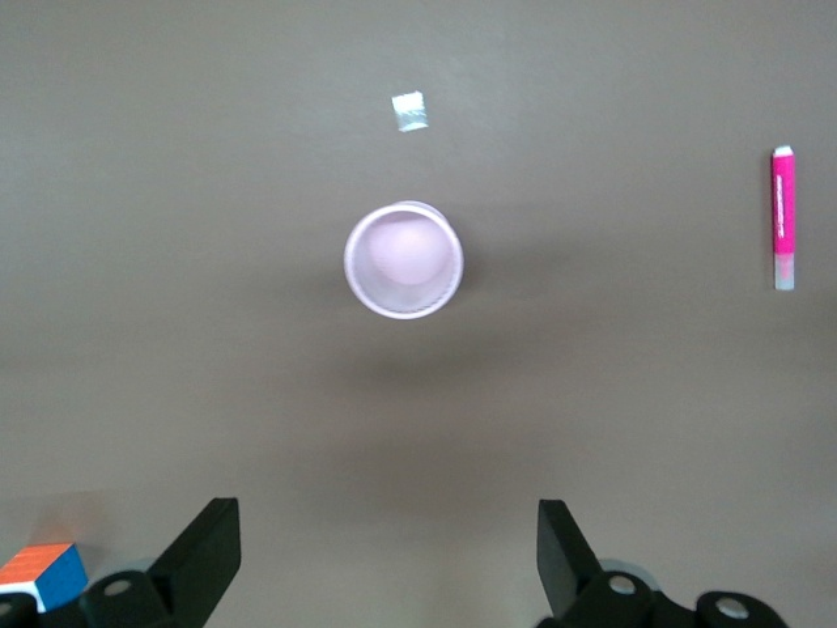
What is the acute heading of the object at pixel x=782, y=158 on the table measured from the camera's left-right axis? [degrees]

77

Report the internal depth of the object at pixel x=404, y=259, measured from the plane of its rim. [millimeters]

91

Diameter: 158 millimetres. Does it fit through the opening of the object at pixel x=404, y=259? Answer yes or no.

No.

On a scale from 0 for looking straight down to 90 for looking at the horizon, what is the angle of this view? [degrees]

16

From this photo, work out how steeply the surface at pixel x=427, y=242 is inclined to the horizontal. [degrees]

3

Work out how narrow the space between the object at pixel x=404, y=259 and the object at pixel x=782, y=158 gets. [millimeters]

289

